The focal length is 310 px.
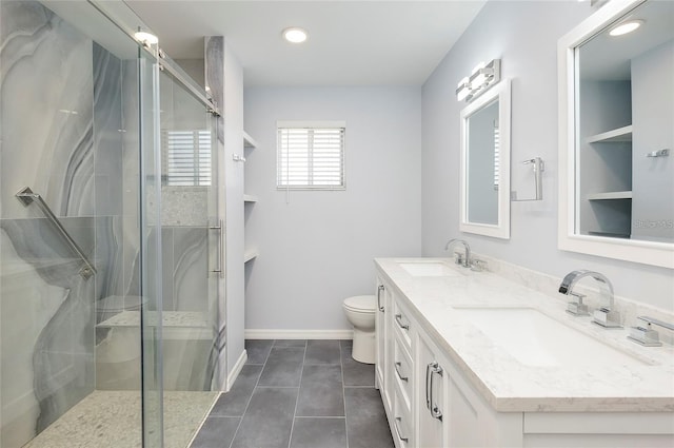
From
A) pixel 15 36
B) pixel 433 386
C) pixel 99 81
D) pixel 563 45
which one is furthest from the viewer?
pixel 99 81

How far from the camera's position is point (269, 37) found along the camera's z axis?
2.15 m

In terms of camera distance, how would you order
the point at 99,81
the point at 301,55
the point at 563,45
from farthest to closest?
the point at 301,55 → the point at 99,81 → the point at 563,45

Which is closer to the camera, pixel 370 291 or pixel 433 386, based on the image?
pixel 433 386

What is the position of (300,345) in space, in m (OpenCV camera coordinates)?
(-0.34, 1.14, 2.91)

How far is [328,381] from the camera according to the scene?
2287 millimetres

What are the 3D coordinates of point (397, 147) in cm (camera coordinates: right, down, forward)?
(60, -76, 306)

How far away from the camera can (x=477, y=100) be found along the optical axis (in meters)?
1.92

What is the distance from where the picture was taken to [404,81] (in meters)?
2.91

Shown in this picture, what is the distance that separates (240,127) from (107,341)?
1.72 m

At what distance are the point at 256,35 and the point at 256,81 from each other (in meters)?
0.76

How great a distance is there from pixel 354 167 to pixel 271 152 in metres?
0.83

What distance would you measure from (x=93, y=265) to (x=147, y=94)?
39.7 inches

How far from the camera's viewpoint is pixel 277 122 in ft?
9.93

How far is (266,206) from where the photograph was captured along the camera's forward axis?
3.04 metres

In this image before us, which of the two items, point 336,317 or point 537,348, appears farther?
point 336,317

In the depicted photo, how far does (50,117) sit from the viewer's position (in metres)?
1.64

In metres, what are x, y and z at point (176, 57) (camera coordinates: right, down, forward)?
(-1.29, -1.33, 2.48)

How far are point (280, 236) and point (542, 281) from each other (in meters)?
2.24

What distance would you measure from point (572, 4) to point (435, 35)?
1.09 m

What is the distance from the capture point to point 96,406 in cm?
166

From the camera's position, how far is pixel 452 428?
0.85 meters

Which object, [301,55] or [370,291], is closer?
[301,55]
